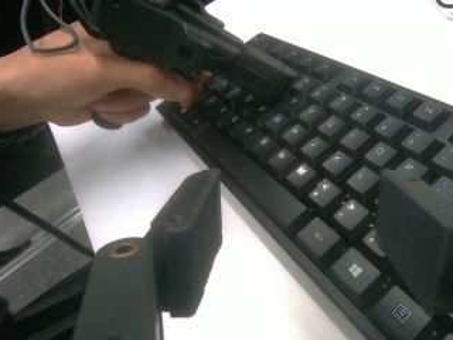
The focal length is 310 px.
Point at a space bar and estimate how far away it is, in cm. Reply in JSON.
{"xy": [285, 210], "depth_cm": 16.7}
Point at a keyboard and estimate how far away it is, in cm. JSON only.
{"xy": [302, 150], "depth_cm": 18.7}
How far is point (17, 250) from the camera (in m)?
1.12
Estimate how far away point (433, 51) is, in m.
0.24
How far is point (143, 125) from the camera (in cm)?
29.2
